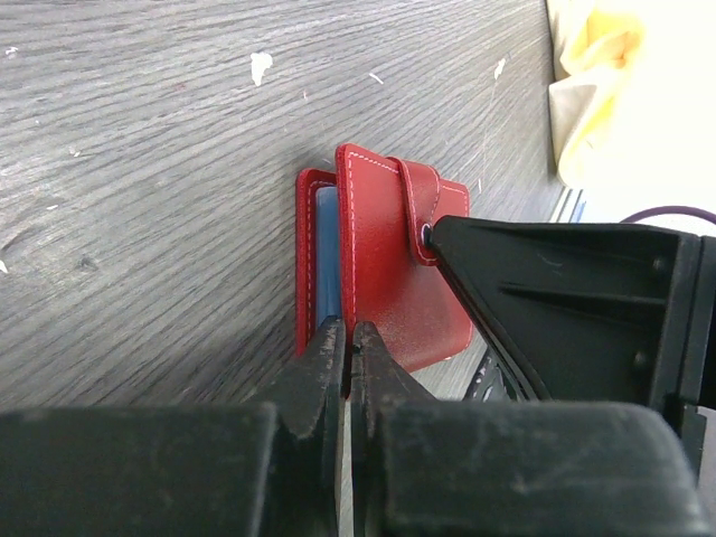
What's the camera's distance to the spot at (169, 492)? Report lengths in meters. 0.030 m
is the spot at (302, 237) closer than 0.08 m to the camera no
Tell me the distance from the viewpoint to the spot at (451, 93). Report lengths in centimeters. 24.9 cm
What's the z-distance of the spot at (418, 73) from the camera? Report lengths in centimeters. 21.7 cm
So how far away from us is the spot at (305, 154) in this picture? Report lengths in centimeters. 15.0 cm
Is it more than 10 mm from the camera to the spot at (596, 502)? yes
